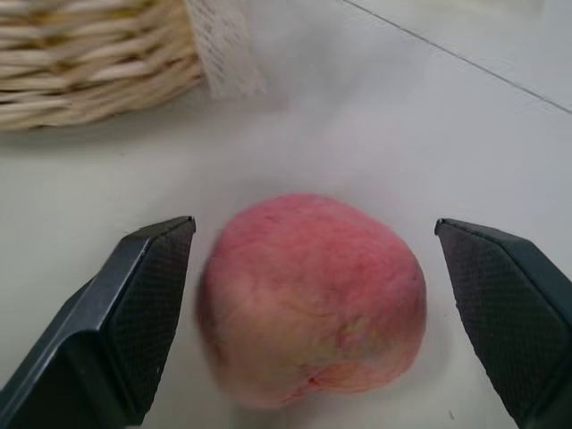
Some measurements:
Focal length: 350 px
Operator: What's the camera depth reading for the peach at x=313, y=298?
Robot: Somewhere near 7.6 cm.
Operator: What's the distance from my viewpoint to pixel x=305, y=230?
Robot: Pixel x=305, y=230 sits about 8.7 cm away.
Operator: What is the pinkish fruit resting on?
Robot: On a white surface
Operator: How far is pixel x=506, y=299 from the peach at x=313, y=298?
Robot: Roughly 3.8 cm in a straight line.
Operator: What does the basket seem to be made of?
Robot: It seems to be made of woven wicker.
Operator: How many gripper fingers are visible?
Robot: There are two gripper fingers visible.
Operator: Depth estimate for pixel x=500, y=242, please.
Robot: It's roughly 7.2 cm from the lens.
